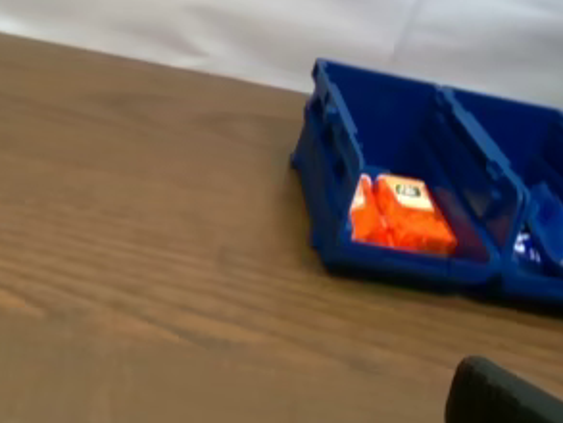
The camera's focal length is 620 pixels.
Nearer to camera: the spot at (75, 397), or the spot at (412, 16)? Answer in JSON.
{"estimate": "spot at (75, 397)"}
Going by depth from the camera, is the spot at (14, 231) the nearer one relative to the spot at (560, 310)? Answer in JSON.
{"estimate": true}
whats closer to the camera the spot at (398, 350) or the spot at (18, 108)
Answer in JSON.
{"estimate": "spot at (398, 350)"}
The spot at (377, 268): more than 70 cm from the lens or not? Answer in JSON.
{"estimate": false}
